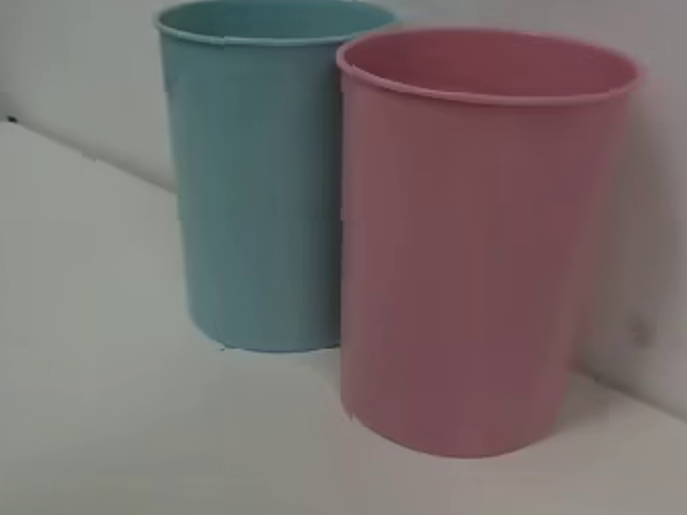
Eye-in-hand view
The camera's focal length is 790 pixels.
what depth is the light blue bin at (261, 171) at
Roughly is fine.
50 cm
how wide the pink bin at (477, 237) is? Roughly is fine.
14 cm
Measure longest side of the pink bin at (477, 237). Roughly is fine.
27 cm
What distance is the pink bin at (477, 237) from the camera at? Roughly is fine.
40 cm
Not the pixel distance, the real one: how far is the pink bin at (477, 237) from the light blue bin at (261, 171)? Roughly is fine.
16 cm
